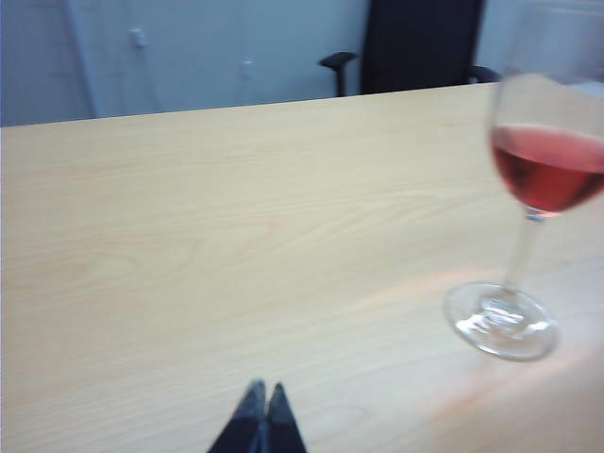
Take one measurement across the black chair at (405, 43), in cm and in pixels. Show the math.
True size ≈ 45.4 cm
Edges: (363, 47), (476, 37)
Size in the image = √((476 - 363)² + (47 - 37)²) = 113 px
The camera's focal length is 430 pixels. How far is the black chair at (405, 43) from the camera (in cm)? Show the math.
Depth = focal length · true size / size in the image = 430 · 45.4 / 113 = 172.8 cm
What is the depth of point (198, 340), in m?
0.289
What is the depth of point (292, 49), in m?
1.872
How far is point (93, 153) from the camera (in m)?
0.542
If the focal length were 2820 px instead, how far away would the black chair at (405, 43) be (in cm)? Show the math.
Depth = focal length · true size / size in the image = 2820 · 45.4 / 113 = 1133.0 cm
